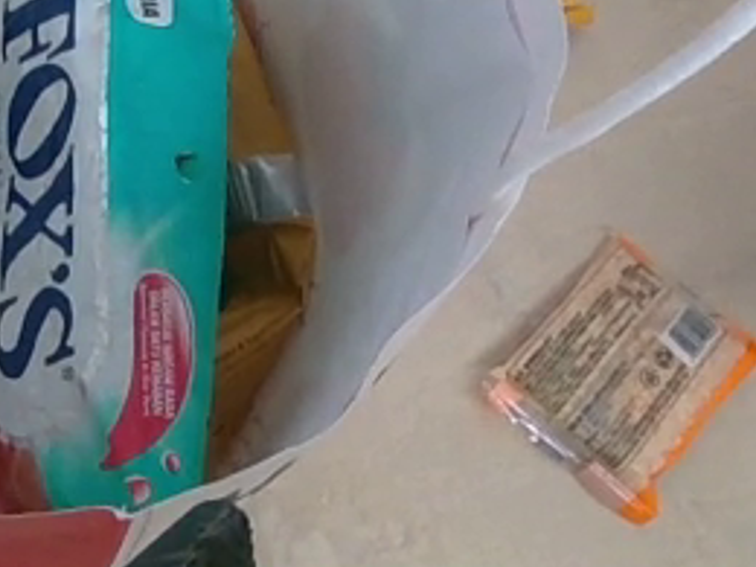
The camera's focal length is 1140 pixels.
To place the orange-yellow snack packet at (632, 364) at the green packet at (82, 50), the robot would have to move it horizontally to the left in the image.
Along the image's vertical axis, the orange-yellow snack packet at (632, 364) is displaced from the green packet at (82, 50) in this direction: down.
the depth move for the orange-yellow snack packet at (632, 364) to reach the green packet at (82, 50), relative to the camera, is closer
